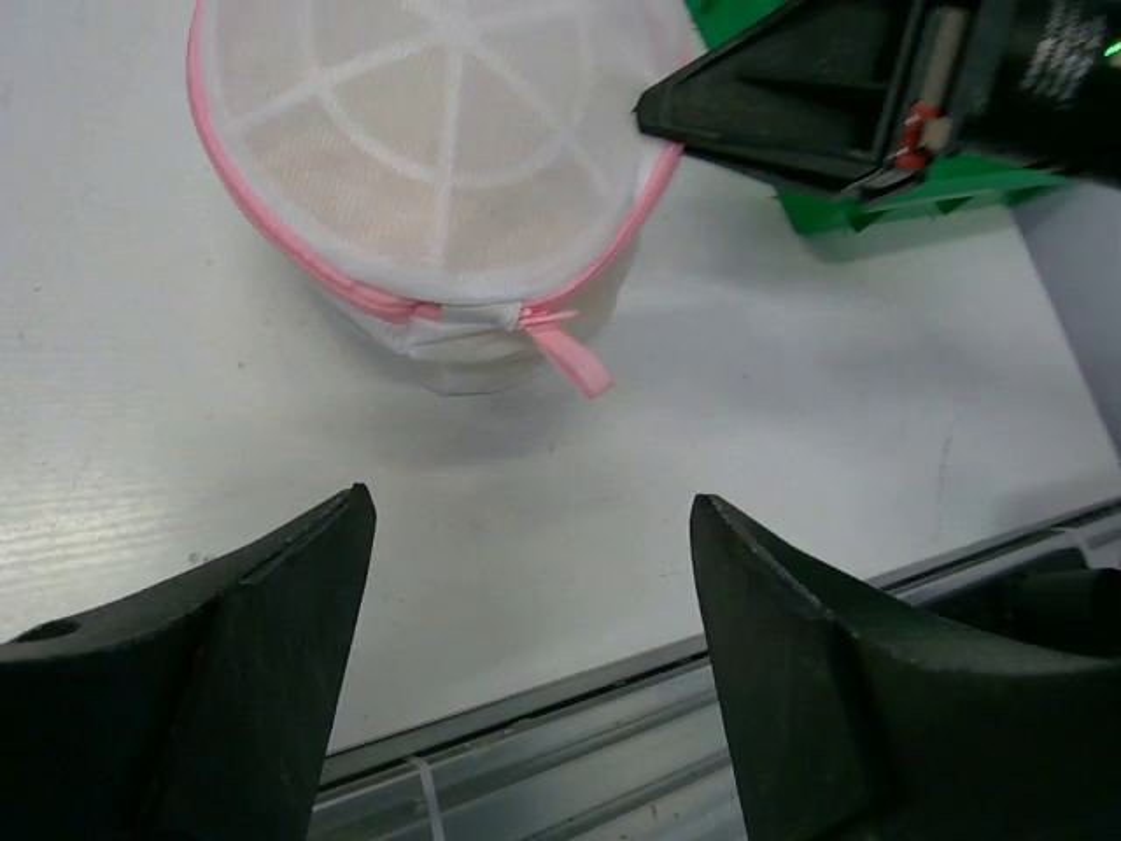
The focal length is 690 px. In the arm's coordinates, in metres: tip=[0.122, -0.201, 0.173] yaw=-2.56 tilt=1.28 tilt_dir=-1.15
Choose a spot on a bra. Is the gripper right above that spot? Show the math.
Bra: at (526, 193)
Going straight down, the gripper lands at: (361, 590)
Error right in the image: about 0.009 m
Error up in the image: about 0.110 m
Image right, in the arm's axes = (cos(yaw), sin(yaw)) = (cos(-2.56), sin(-2.56)) = (-0.836, -0.549)
Image up, in the arm's axes = (-sin(yaw), cos(yaw)) = (0.549, -0.836)
Move = error right * image right + error up * image up = 0.009 * (-0.836, -0.549) + 0.110 * (0.549, -0.836) = (0.053, -0.097) m
New position = tip + move = (0.122, -0.201) + (0.053, -0.097) = (0.175, -0.298) m
Distance to move = sqrt(0.053^2 + (-0.097)^2) = 0.111 m
Lined up (within 0.02 m)? 0.111 >= 0.02, so no
